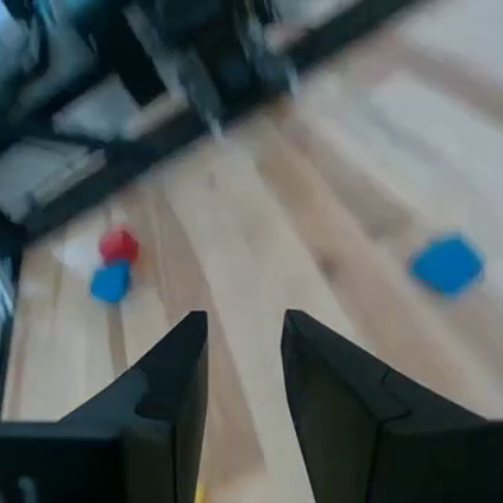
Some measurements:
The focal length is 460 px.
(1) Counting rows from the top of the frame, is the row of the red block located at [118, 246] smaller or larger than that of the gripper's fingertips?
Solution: smaller
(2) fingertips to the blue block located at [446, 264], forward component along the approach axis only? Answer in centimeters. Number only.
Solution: 17.3
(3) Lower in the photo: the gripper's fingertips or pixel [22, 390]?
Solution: pixel [22, 390]
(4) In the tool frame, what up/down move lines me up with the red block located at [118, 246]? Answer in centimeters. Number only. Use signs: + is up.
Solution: -10.1
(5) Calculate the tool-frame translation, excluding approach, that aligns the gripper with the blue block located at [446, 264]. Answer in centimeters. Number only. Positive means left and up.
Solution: -14.4, -5.2
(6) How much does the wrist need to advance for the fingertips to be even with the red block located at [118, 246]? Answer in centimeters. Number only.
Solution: 34.6
